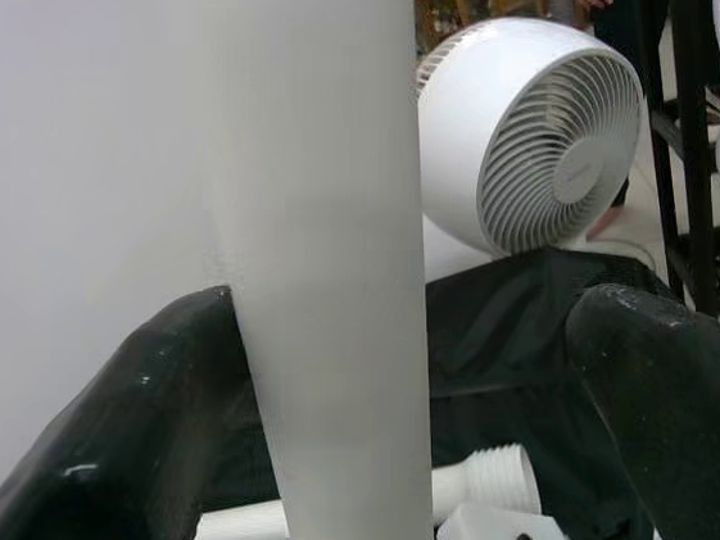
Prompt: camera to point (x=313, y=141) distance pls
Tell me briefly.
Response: Somewhere near 0.069 m.

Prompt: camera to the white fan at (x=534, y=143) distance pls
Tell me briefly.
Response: Somewhere near 0.569 m.

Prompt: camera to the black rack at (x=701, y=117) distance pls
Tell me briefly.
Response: Somewhere near 0.730 m.

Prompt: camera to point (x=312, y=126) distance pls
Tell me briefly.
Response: Somewhere near 0.068 m.

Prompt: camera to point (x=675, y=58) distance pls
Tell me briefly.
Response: Somewhere near 0.706 m.

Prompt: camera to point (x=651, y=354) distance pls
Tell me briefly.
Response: Somewhere near 0.076 m.

